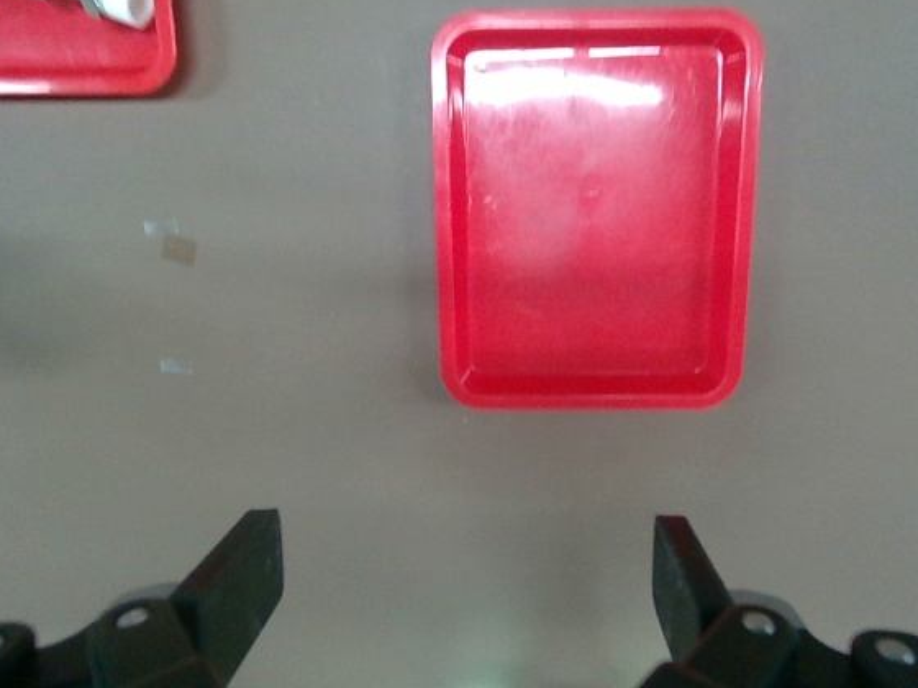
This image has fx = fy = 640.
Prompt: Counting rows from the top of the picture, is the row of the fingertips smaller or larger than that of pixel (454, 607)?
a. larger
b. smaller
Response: b. smaller

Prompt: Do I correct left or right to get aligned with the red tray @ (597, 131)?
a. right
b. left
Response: a. right

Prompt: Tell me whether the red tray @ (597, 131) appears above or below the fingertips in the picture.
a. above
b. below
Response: a. above

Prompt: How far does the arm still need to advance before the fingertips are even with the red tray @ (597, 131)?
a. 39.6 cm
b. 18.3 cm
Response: a. 39.6 cm

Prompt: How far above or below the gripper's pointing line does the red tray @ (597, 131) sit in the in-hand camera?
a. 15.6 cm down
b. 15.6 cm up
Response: b. 15.6 cm up

